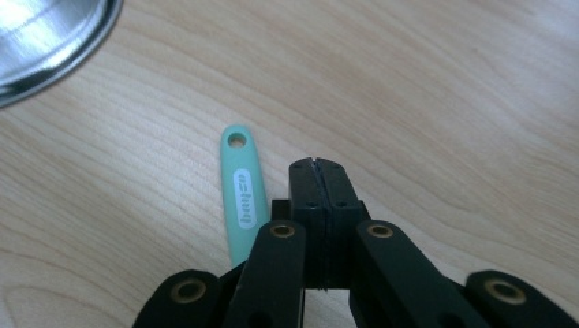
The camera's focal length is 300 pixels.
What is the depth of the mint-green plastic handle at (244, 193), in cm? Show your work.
Physical span ≈ 1.7 cm
Edge pixels: (223, 197), (263, 191)
Span in pixels = √((263 - 223)² + (197 - 191)²) = 40 px
Depth = focal length × physical span / span in pixels = 300 × 1.7 / 40 = 12.8 cm
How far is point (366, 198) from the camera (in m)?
0.135
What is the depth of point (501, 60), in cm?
17.5
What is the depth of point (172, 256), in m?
0.116
